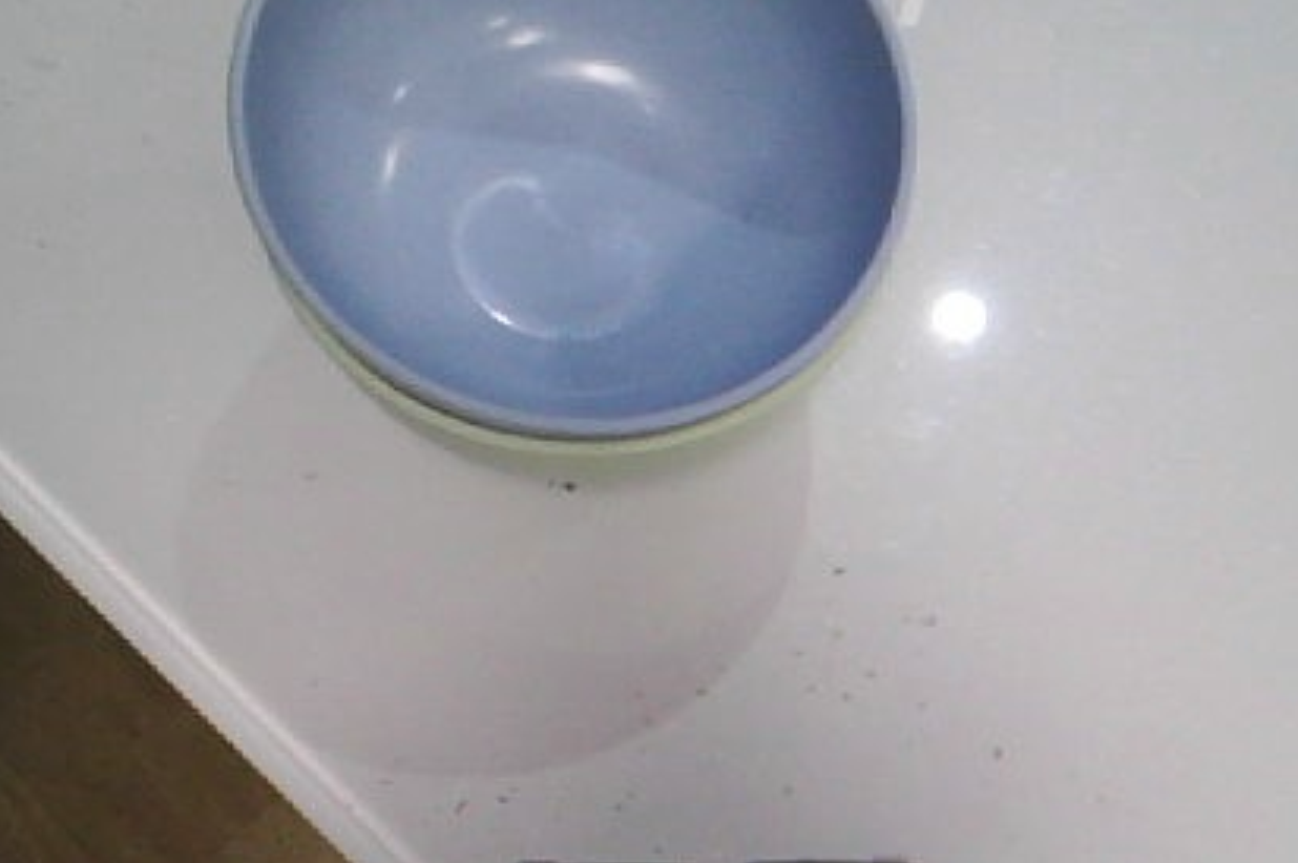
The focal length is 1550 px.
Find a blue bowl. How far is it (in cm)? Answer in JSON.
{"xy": [565, 114], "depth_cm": 36.7}
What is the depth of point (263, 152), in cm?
30.4
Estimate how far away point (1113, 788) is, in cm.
33.8
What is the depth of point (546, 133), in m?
0.37
